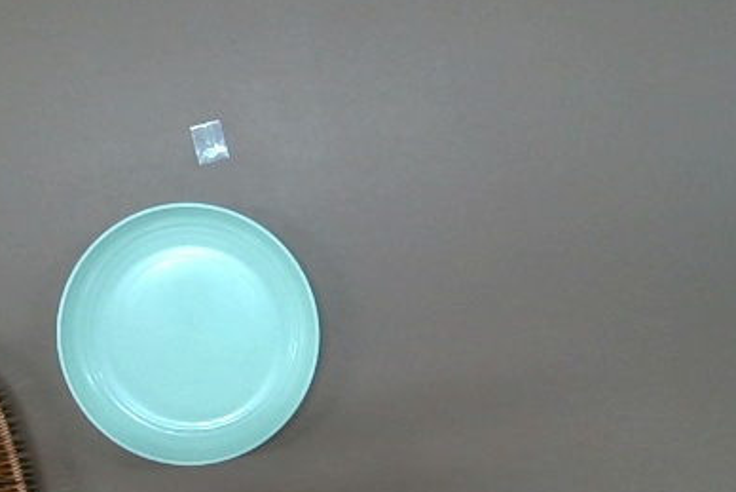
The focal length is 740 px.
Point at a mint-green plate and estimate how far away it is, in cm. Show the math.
Position in the image: (186, 333)
Endpoints: (57, 334), (321, 334)
Size in the image = 321 - 57 = 264 px
Real size ~ 19.8 cm
Distance from the camera = focal length * real size / size in the image = 740 * 19.8 / 264 = 55.5 cm
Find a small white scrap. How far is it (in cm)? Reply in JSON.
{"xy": [211, 143], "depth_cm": 56.2}
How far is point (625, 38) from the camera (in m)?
0.548
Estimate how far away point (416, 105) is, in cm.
55.7
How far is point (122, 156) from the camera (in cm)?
56.5
